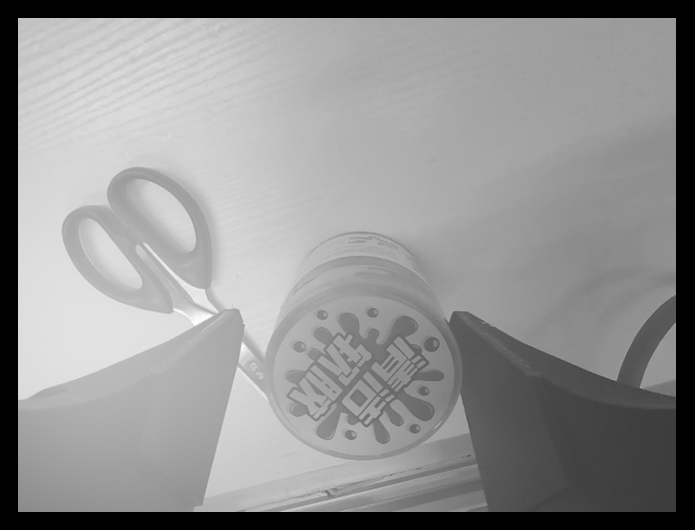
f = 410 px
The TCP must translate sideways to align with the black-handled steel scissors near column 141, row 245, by 9.1 cm left.
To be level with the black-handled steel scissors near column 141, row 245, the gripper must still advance 4.3 cm.
